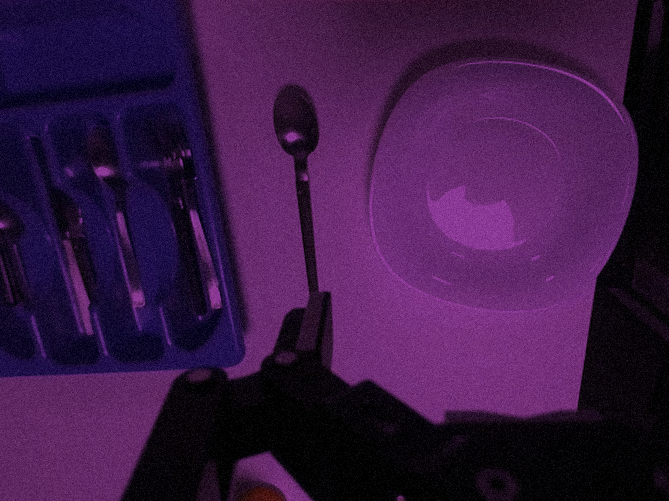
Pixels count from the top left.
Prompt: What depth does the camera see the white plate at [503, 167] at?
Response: About 0.415 metres

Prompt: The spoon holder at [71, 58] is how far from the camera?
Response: About 0.457 metres

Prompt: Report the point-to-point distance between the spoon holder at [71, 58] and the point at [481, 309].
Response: About 0.451 metres

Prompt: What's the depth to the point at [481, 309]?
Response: About 0.458 metres

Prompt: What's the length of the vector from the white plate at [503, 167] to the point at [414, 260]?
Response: About 0.115 metres

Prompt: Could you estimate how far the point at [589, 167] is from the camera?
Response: About 0.392 metres

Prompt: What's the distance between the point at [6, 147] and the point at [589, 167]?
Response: About 0.528 metres

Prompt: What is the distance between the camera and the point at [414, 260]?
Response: About 0.432 metres

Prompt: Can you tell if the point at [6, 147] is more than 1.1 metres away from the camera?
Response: No

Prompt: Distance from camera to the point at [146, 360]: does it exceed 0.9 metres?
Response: No

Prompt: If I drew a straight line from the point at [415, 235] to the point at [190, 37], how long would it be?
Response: About 0.268 metres

